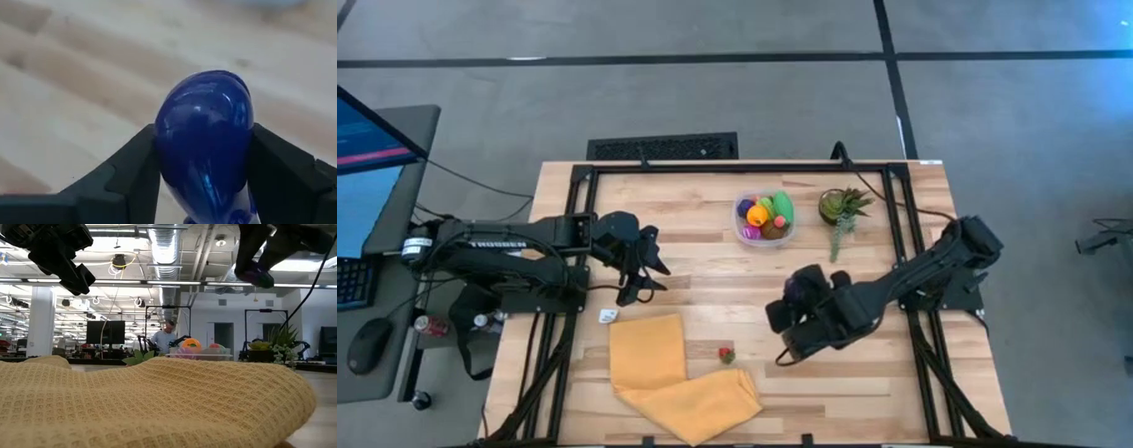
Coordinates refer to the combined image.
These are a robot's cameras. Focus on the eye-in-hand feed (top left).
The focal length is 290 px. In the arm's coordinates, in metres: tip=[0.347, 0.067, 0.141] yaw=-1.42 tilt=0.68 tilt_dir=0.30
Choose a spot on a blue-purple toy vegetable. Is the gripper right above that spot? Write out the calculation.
Blue-purple toy vegetable: at (204, 123)
Going straight down, the gripper lands at: (201, 133)
Offset right in the picture ≈ 0.002 m
Offset up in the picture ≈ 0.000 m
Picture right, in the arm's axes = (cos(yaw), sin(yaw)) = (cos(-1.42), sin(-1.42)) = (0.150, -0.989)
Picture up, in the arm's axes = (-sin(yaw), cos(yaw)) = (0.989, 0.150)
Move = offset right · picture right + offset up · picture up = 0.002 · (0.150, -0.989) + 0.000 · (0.989, 0.150) = (0.000, -0.002) m
Goal = tip + move = (0.347, 0.067) + (0.000, -0.002) = (0.347, 0.065) m
Length of the move = √(0.000² + (-0.002)²) = 0.002 m
Lined up (within 0.02 m)? 0.002 < 0.02, so yes
